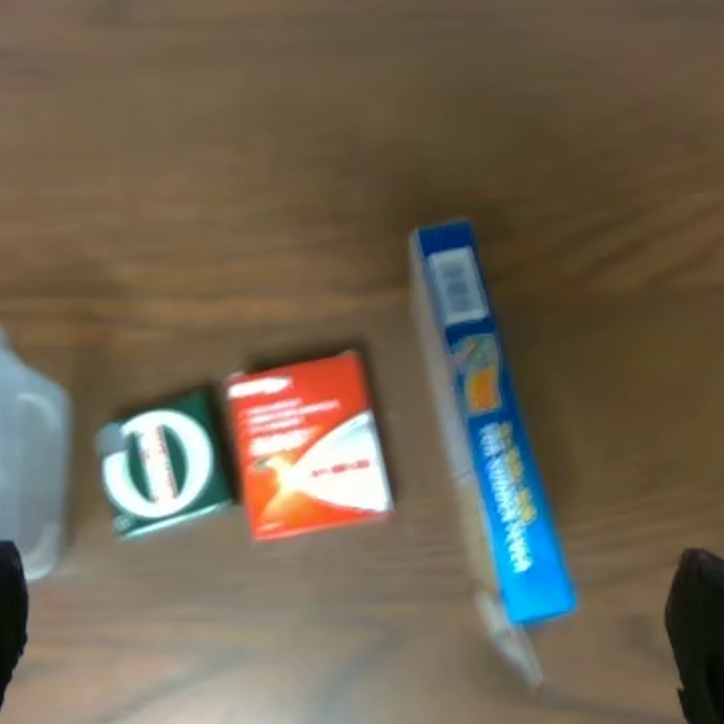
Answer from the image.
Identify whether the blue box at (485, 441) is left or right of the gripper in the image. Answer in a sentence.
For alignment with the blue box at (485, 441), the direction of travel is right.

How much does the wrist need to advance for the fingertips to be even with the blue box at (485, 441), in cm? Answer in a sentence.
The gripper's remaining advance to be level with the blue box at (485, 441) is 16 centimetres.

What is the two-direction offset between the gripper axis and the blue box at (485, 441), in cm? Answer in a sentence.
The alignment correction needed for the blue box at (485, 441) in the gripper frame is 6 centimetres right and 7 centimetres down.

